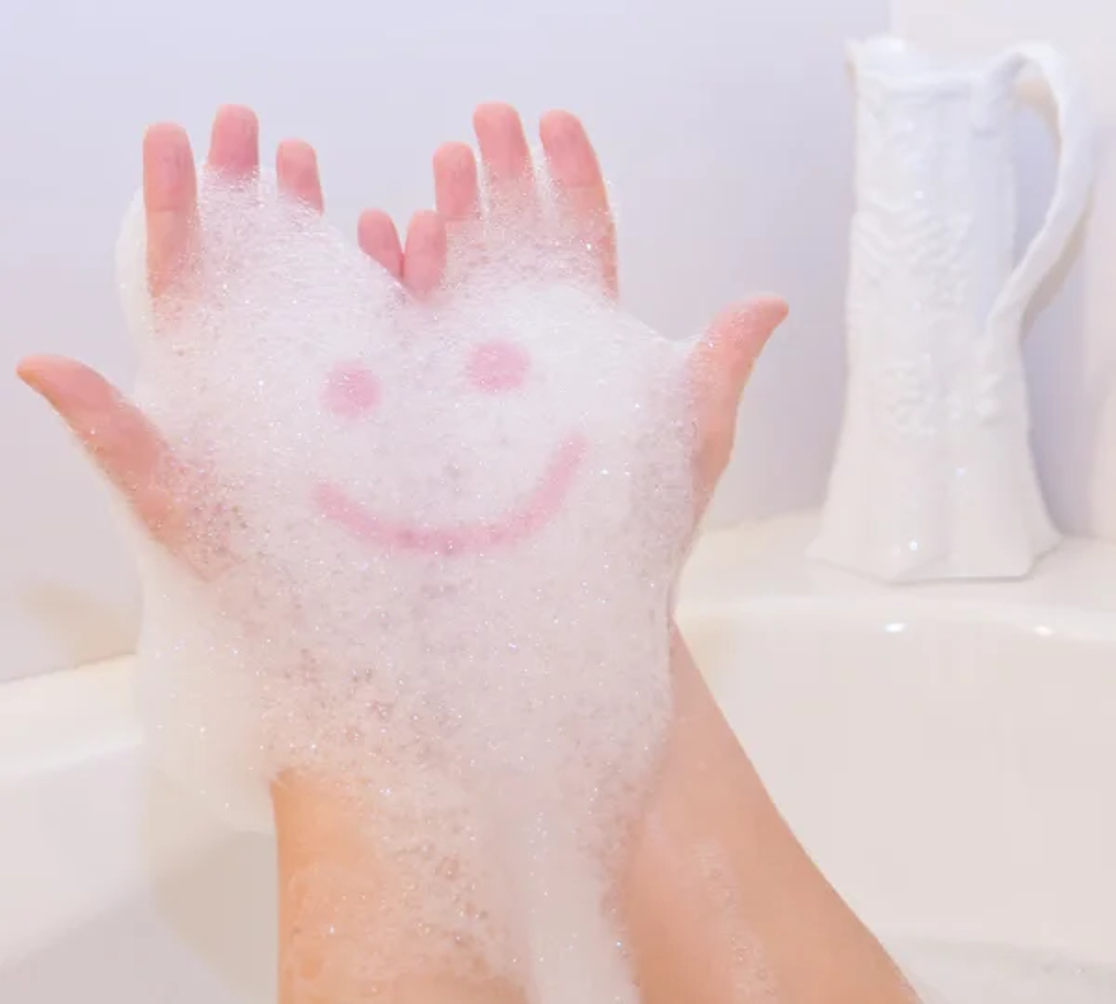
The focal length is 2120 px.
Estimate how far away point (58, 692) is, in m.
0.962
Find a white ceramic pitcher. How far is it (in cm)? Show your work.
Pixel: (945, 320)
Edges: (927, 577), (960, 67)
Size in the image = √((960 − 927)² + (577 − 67)²) = 511 px
True size ≈ 25.2 cm
Distance from the camera = focal length × true size / size in the image = 2120 × 25.2 / 511 = 104.5 cm
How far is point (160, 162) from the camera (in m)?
0.840
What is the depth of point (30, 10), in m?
0.921
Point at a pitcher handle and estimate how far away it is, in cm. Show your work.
Pixel: (1066, 183)
Edges: (1018, 331), (1062, 56)
Size in the image = √((1062 − 1018)² + (331 − 56)²) = 278 px
True size ≈ 13.1 cm
Distance from the camera = focal length × true size / size in the image = 2120 × 13.1 / 278 = 99.9 cm
